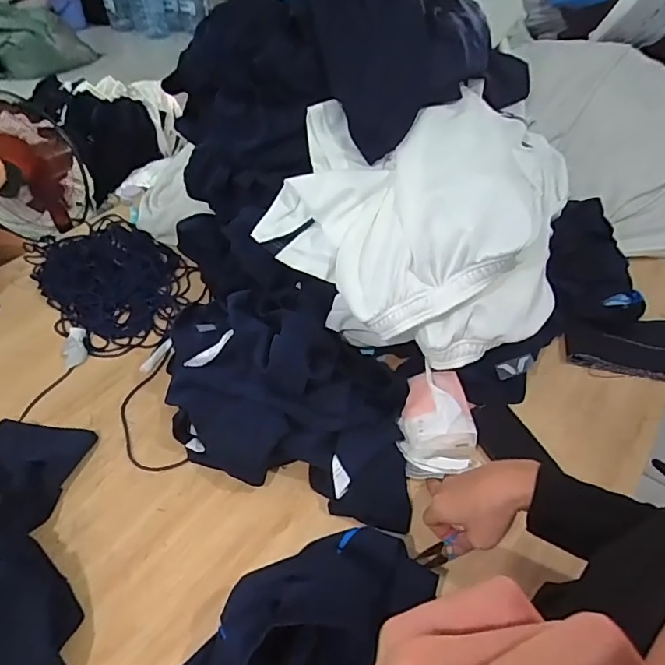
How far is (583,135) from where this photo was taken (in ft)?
3.389

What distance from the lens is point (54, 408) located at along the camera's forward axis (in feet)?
2.611

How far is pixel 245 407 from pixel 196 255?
1.240 feet

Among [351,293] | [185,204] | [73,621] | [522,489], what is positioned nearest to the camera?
[522,489]

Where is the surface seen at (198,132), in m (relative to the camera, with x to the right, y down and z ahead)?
(-0.262, -0.392, 0.969)

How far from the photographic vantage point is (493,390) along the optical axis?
2.569 ft

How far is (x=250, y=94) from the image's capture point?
82.2cm

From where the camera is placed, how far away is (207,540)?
636 millimetres

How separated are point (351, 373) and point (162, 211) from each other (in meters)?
0.656

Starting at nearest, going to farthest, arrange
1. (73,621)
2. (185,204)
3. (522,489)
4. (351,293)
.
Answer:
(522,489), (73,621), (351,293), (185,204)

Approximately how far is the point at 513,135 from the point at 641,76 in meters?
0.566

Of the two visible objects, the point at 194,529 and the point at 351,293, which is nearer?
the point at 194,529

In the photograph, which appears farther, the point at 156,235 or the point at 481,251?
the point at 156,235

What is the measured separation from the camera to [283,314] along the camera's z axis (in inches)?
28.24

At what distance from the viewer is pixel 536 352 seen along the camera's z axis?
30.52 inches

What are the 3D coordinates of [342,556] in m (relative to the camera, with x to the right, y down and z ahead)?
(0.011, 0.257, 0.568)

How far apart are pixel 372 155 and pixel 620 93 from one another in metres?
0.671

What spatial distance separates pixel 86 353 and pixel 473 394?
67.3 centimetres

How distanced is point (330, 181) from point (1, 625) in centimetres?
69.8

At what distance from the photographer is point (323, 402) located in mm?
696

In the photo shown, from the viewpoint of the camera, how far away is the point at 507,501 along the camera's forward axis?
510mm

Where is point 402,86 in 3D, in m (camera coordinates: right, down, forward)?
(0.141, -0.498, 1.002)
